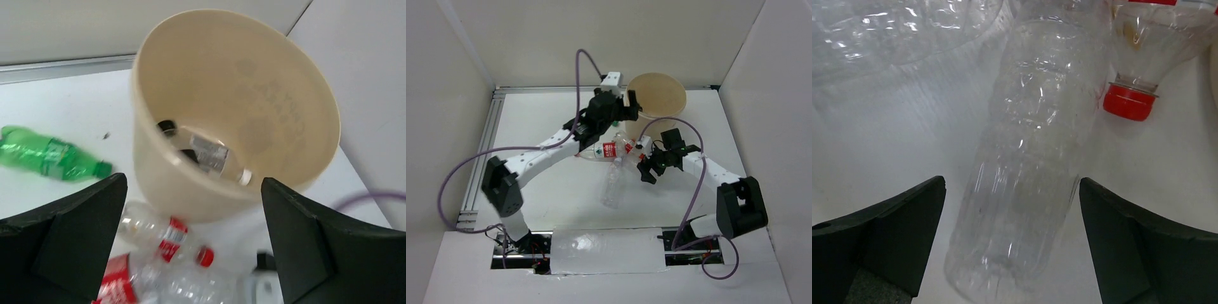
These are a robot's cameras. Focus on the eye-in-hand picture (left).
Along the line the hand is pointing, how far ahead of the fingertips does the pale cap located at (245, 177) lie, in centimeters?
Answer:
16.6 cm.
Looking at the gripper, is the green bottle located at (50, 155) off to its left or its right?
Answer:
Left.
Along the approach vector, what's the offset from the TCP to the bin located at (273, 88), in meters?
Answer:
0.234 m.
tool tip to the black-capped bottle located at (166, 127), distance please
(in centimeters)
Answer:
27.0 cm.
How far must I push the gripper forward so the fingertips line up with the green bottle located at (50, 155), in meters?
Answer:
0.138 m.
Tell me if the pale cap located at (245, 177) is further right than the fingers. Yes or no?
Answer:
Yes.
